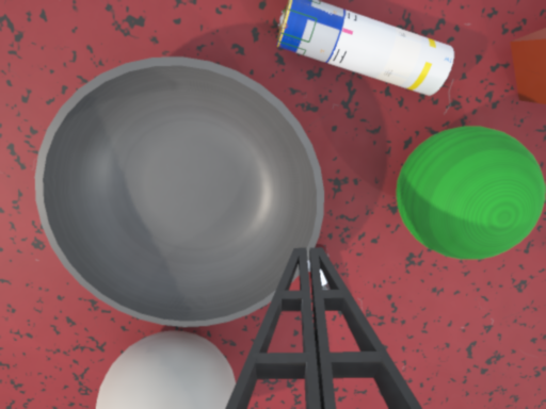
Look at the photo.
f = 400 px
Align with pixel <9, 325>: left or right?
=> Left.
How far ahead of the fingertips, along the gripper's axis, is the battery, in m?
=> 0.07 metres.
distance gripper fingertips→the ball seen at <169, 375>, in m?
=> 0.09 metres.
